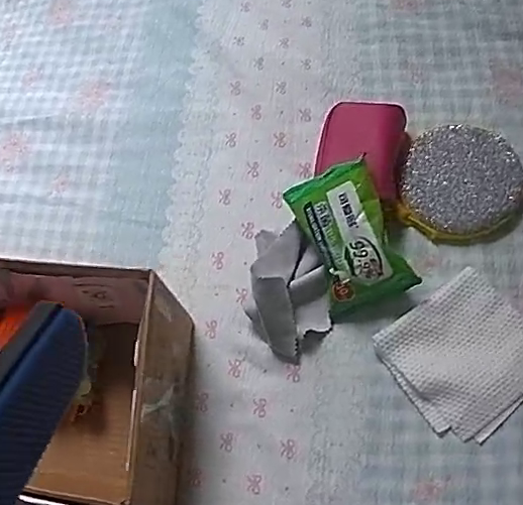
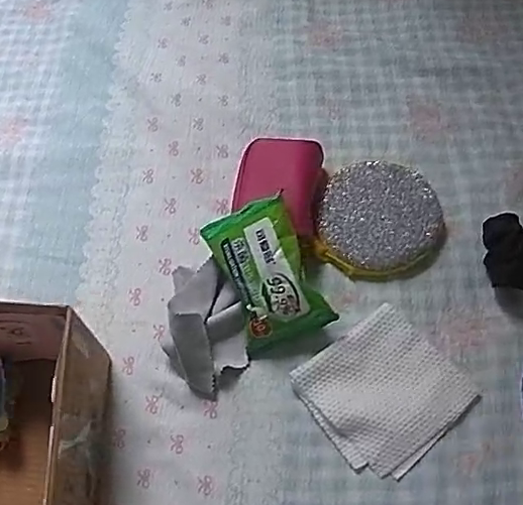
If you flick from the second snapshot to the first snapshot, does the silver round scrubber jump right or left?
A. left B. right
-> B. right
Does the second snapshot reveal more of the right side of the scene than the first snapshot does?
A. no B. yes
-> B. yes
